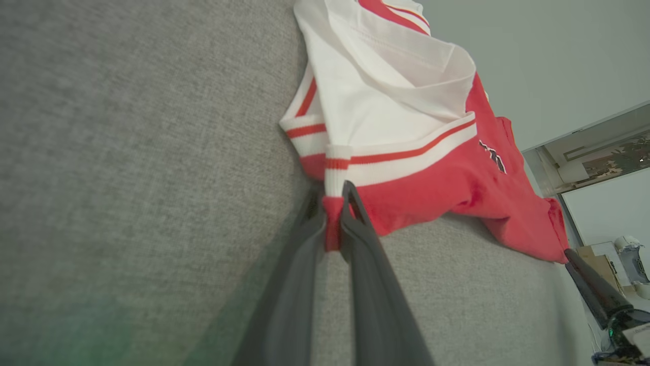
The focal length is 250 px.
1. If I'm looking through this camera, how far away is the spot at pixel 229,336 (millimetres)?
about 71 mm
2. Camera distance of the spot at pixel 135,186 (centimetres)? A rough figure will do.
about 7 cm
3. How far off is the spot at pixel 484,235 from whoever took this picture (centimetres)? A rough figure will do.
about 19 cm
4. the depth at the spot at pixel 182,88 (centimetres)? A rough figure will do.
about 8 cm
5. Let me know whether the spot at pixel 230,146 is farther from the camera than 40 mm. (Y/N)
Y
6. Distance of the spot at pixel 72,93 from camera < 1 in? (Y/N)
N
